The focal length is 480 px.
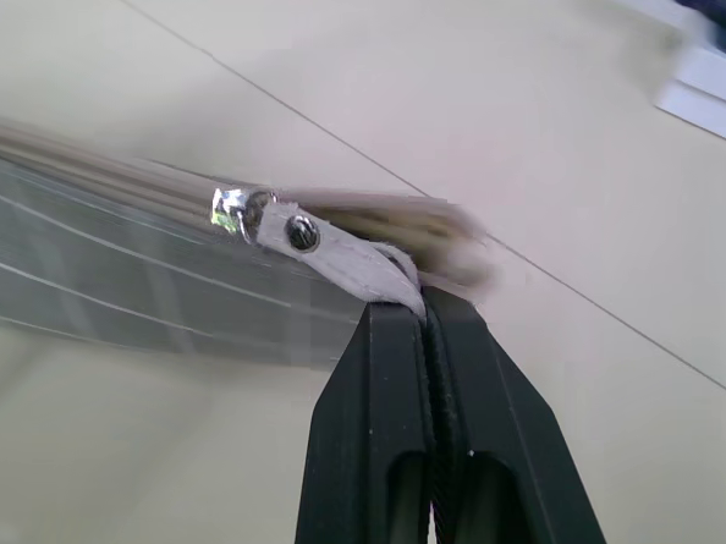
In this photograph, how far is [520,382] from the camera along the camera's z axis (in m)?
0.068

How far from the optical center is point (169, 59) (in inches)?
12.99

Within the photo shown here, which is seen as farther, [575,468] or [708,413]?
[708,413]

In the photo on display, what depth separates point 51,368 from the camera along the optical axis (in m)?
0.179

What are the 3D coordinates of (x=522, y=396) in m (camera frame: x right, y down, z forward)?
(0.022, 0.017, 0.066)

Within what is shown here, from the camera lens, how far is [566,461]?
6.0 cm

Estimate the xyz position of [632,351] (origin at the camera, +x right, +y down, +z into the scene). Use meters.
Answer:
(0.136, 0.040, 0.241)

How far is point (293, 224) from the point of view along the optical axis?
0.300ft

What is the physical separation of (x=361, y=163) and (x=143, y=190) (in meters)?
0.203

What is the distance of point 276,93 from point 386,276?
27.7 cm

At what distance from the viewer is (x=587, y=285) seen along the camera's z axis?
0.263m

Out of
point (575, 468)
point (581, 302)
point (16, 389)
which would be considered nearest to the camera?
point (575, 468)

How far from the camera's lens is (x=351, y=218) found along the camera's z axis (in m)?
0.101

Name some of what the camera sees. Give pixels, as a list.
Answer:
- pull cord (346, 258)

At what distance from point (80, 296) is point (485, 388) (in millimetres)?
143

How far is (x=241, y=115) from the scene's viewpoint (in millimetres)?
308

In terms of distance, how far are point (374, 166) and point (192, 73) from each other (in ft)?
0.474

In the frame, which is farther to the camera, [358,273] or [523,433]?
[358,273]
